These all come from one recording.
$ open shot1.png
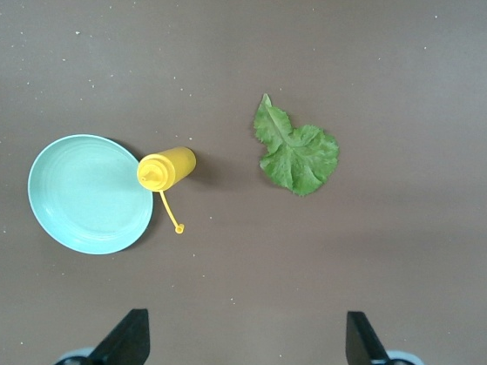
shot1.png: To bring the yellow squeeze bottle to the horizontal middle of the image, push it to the right.
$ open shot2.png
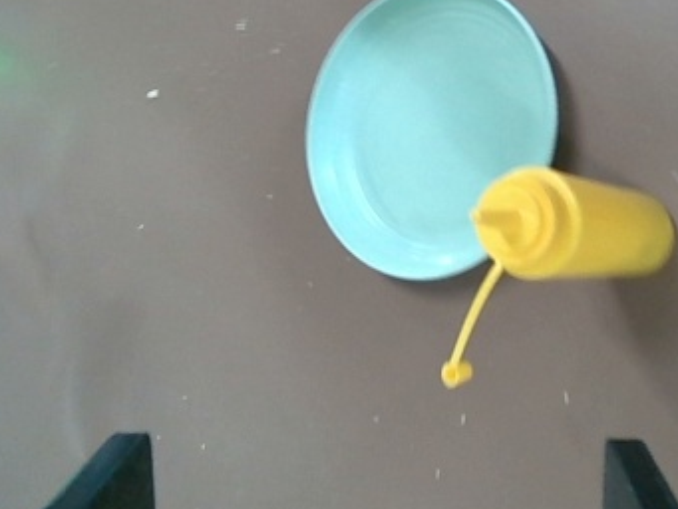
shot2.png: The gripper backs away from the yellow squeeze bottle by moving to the left.
